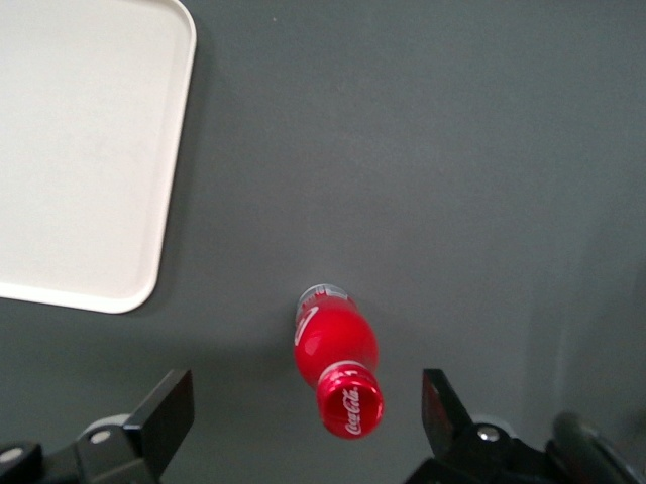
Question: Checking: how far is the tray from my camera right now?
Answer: Approximately 31.8 cm

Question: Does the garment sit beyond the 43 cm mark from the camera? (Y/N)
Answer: I can't spot any garment.

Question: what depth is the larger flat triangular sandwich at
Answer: I don't see a larger flat triangular sandwich.

